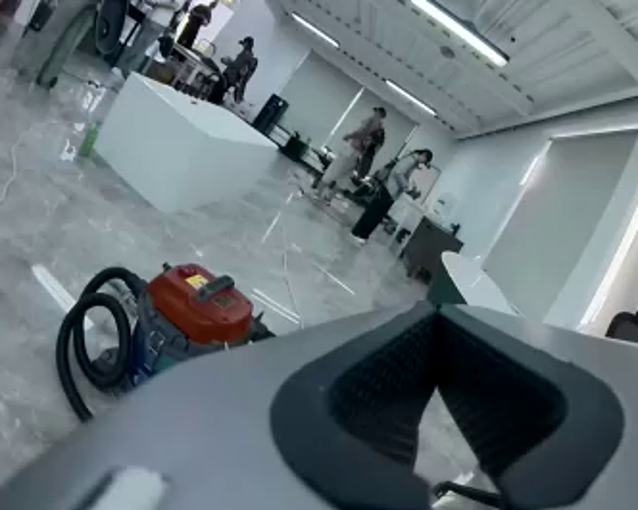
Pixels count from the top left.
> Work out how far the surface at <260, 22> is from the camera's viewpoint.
approx. 4.34 meters
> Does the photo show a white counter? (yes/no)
yes
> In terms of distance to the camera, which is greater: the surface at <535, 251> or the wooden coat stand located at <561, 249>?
not found
